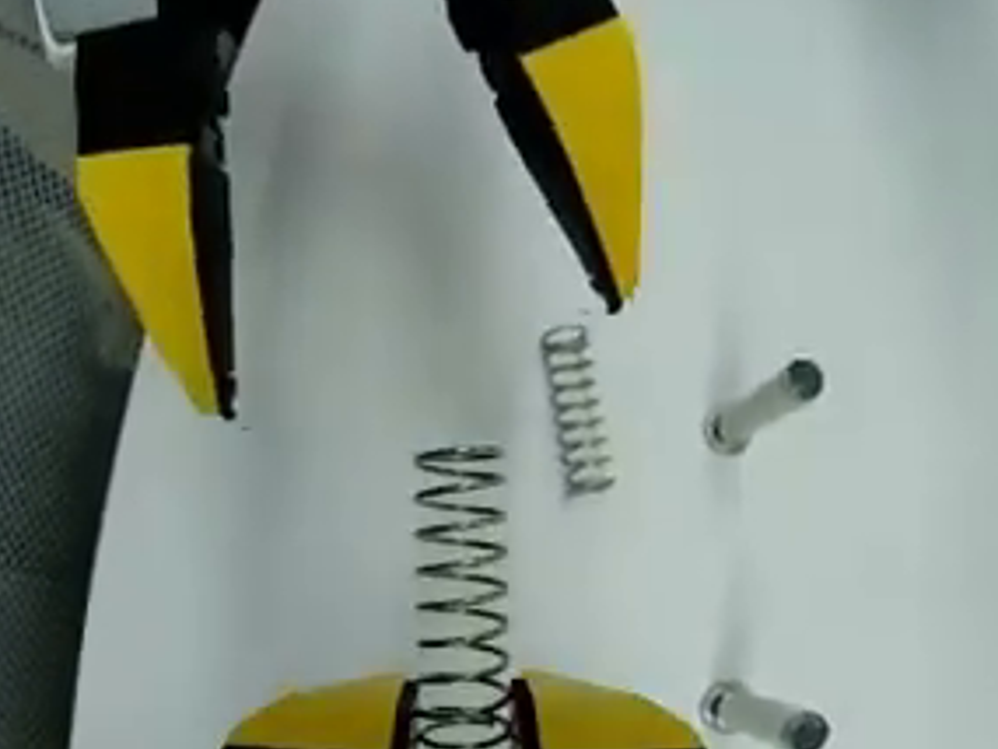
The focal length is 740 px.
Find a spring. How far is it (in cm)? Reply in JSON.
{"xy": [569, 369], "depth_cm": 23.6}
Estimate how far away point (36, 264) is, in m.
0.239
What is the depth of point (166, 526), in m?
0.221
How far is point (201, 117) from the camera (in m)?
0.112
